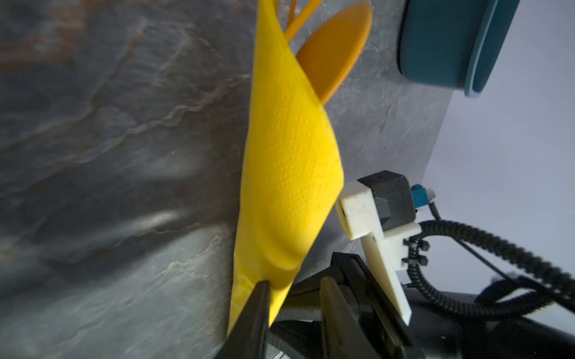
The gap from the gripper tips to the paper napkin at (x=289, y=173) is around 57 mm.
